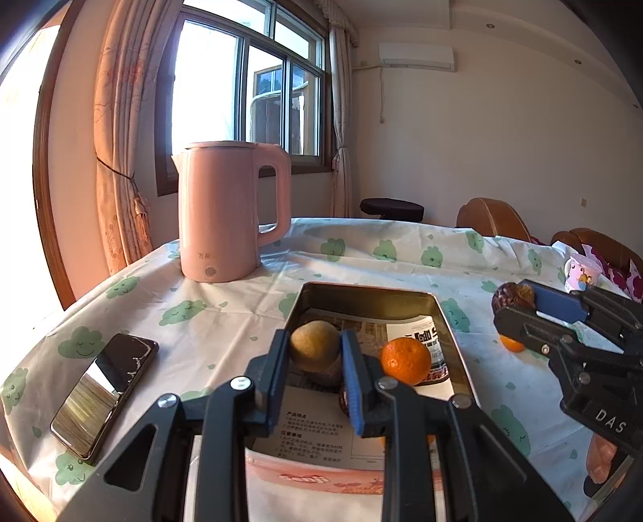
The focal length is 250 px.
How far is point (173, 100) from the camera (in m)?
0.76
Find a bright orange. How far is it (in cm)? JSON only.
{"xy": [405, 359], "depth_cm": 18.1}
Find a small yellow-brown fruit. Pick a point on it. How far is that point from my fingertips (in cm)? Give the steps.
Where the fingertips would meet: at (314, 338), depth ≈ 13.1 cm
Small yellow-brown fruit: at (316, 339), depth ≈ 10.9 cm
Ahead = object depth - fingertip depth = 10.9 - 13.1 = -2.2 cm
Right of the fingertips ≈ 0.1 cm
Down from the fingertips ≈ -0.5 cm
Total distance = √(ahead² + right² + down²) = √((-2.2)² + 0.1² + (-0.5)²) = 2.3 cm
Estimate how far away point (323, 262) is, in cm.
41.2
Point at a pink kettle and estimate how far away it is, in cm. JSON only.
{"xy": [220, 234], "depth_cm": 34.1}
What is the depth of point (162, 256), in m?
0.39
